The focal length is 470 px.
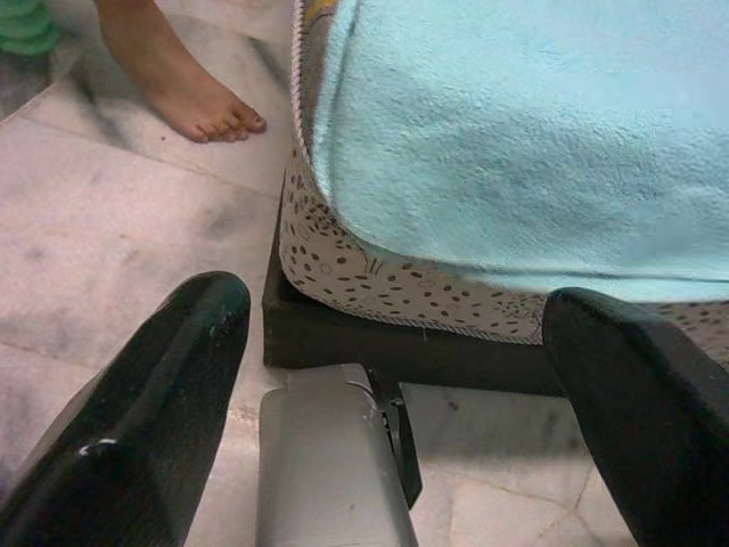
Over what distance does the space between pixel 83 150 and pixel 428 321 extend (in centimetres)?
57.2

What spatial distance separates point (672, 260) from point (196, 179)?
597 mm

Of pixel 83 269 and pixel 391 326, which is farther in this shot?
pixel 83 269

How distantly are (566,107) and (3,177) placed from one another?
2.306 feet

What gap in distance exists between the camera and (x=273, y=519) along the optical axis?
17.4 cm

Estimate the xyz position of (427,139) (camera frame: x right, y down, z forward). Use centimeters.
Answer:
(2.6, -5.6, 19.6)

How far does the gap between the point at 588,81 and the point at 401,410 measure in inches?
7.45

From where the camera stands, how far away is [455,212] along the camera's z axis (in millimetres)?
213

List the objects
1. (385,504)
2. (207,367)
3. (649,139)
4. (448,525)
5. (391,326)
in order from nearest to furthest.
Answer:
(207,367), (385,504), (649,139), (391,326), (448,525)

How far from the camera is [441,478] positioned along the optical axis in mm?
543

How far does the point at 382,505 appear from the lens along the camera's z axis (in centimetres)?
17.2

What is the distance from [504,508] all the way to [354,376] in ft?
1.330

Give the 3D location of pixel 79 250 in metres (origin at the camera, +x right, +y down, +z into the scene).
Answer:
(-0.367, -0.027, 0.585)

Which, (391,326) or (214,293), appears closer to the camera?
(214,293)

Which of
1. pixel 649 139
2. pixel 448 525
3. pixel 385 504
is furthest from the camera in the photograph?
pixel 448 525

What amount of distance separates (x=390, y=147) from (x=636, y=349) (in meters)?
0.146

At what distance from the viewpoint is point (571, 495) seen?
564mm

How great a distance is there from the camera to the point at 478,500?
1.775ft

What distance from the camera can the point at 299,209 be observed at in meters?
0.267

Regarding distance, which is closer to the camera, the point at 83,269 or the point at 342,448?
the point at 342,448

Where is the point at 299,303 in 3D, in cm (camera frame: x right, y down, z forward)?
(-5.5, 2.6, 37.1)

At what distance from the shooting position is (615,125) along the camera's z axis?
0.666 ft

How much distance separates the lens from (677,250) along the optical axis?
0.230 meters
